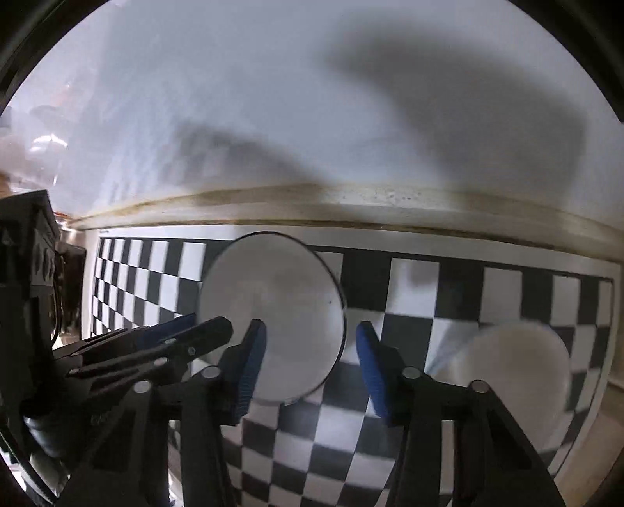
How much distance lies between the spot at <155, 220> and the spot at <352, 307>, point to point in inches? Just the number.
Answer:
9.7
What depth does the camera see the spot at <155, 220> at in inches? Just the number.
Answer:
9.6
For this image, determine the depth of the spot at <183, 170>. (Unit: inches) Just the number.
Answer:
5.5
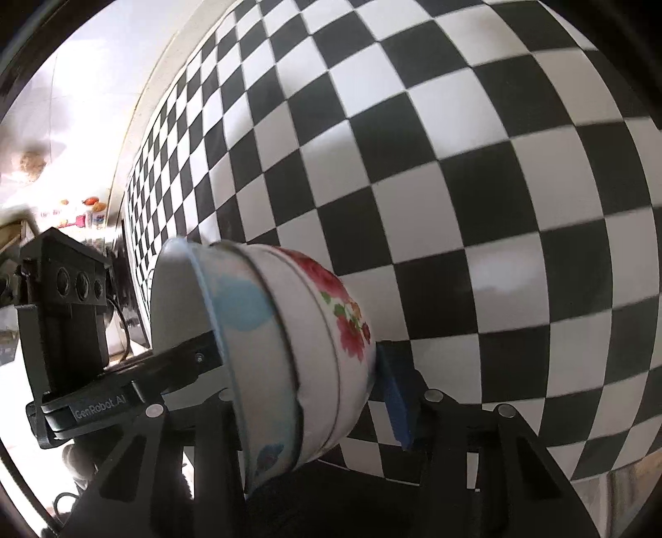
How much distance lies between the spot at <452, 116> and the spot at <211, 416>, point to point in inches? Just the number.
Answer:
6.1
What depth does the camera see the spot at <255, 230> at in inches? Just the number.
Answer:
7.1
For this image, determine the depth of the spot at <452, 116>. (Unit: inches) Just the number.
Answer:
3.5
